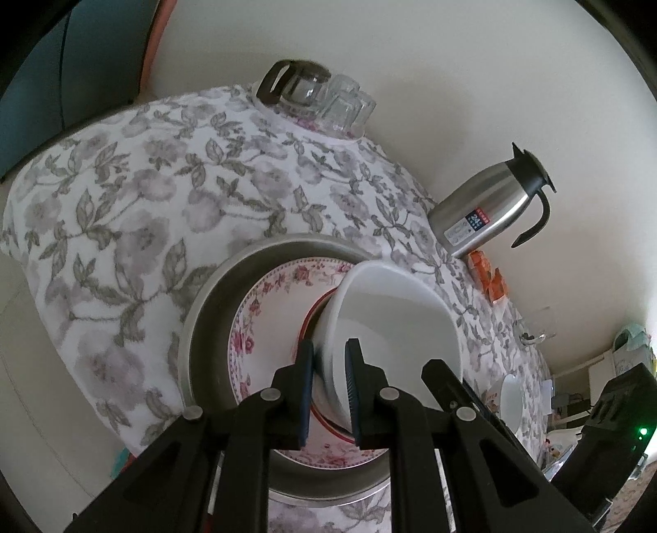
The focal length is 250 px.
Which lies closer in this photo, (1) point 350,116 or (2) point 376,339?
(2) point 376,339

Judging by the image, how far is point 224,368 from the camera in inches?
6.00

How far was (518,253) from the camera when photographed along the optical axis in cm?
54.0

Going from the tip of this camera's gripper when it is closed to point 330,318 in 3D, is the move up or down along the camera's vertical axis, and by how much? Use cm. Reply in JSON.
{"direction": "up", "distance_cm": 1.8}

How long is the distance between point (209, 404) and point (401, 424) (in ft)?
0.421

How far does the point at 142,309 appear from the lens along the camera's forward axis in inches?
7.10

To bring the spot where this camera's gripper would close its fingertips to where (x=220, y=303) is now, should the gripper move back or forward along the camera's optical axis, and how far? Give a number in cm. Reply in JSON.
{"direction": "forward", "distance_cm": 4.0}

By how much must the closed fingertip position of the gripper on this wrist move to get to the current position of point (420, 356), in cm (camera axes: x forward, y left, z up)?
(3.9, -6.8, -2.0)

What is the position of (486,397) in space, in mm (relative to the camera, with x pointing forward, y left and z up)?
(334, -272, -197)

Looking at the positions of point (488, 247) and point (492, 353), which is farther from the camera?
point (488, 247)

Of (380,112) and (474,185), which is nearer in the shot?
(474,185)

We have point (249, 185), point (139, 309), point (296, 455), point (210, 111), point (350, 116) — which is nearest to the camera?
point (296, 455)

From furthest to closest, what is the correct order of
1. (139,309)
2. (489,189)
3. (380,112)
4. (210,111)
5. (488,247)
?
(488,247)
(380,112)
(489,189)
(210,111)
(139,309)

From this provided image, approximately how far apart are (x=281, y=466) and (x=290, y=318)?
0.406 feet

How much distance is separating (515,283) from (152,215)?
830 mm

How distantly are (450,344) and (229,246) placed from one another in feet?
0.745

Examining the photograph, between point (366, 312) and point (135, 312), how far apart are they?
0.649ft

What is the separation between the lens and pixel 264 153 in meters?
0.341

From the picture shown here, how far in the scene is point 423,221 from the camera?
19.06 inches

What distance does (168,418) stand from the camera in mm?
154

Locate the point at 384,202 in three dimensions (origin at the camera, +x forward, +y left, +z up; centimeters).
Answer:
(43.5, -10.4, 14.5)

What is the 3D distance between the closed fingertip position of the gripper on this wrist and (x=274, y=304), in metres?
0.089

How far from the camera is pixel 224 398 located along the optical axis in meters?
0.143

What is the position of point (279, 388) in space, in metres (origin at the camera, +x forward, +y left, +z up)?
(0.086, 0.018, -0.040)

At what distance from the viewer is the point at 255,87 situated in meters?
0.418

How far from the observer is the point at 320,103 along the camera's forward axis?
40.5 centimetres

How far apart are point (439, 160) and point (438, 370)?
0.565 metres
